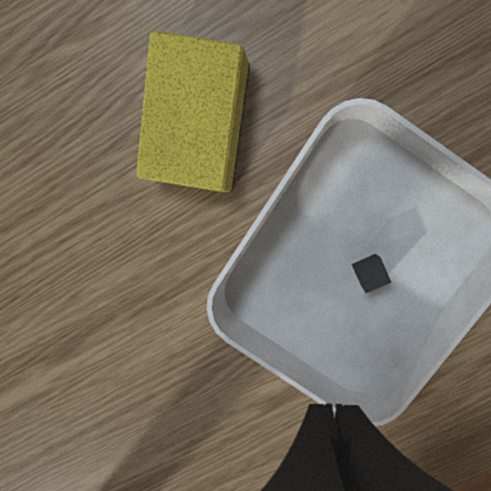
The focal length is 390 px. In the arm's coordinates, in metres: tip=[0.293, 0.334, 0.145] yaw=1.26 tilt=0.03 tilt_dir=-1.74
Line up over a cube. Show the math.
Cube: pixel (371, 273)
Spot straight below the gripper: (312, 273)
Offset right in the picture ≈ 0.048 m
Offset up in the picture ≈ 0.006 m
Picture right, in the arm's axes = (cos(yaw), sin(yaw)) = (cos(1.26), sin(1.26)) = (0.306, 0.952)
Picture up, in the arm's axes = (-sin(yaw), cos(yaw)) = (-0.952, 0.306)
Move = offset right × picture right + offset up × picture up = 0.048 × (0.306, 0.952) + 0.006 × (-0.952, 0.306) = (0.009, 0.048) m
New position = tip + move = (0.293, 0.334) + (0.009, 0.048) = (0.302, 0.382) m
Distance to move = √(0.009² + 0.048²) = 0.049 m
Lined up already (within 0.02 m)? 0.049 ≥ 0.02, so no
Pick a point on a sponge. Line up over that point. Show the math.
Sponge: pixel (192, 111)
Spot straight below the gripper: (312, 273)
Offset right in the picture ≈ -0.096 m
Offset up in the picture ≈ 0.131 m
Picture right, in the arm's axes = (cos(yaw), sin(yaw)) = (cos(1.26), sin(1.26)) = (0.306, 0.952)
Picture up, in the arm's axes = (-sin(yaw), cos(yaw)) = (-0.952, 0.306)
Move = offset right × picture right + offset up × picture up = -0.096 × (0.306, 0.952) + 0.131 × (-0.952, 0.306) = (-0.154, -0.051) m
New position = tip + move = (0.293, 0.334) + (-0.154, -0.051) = (0.139, 0.283) m
Distance to move = √((-0.154)² + (-0.051)²) = 0.162 m
Lined up already (within 0.02 m)? 0.162 ≥ 0.02, so no
